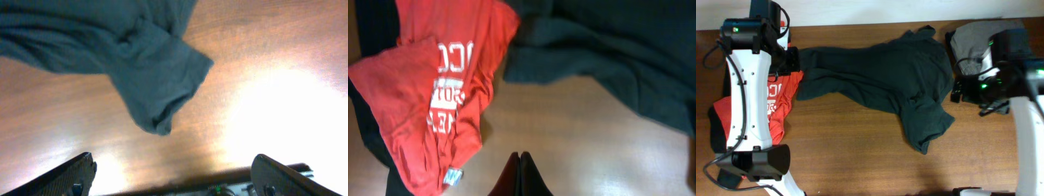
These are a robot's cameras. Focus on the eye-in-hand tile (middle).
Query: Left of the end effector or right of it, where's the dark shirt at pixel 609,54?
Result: right
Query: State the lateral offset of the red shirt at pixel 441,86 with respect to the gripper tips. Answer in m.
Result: 0.157 m to the left
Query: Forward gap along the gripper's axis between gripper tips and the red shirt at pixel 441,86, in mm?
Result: 243 mm
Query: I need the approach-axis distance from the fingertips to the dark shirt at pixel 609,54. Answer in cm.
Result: 26.9 cm
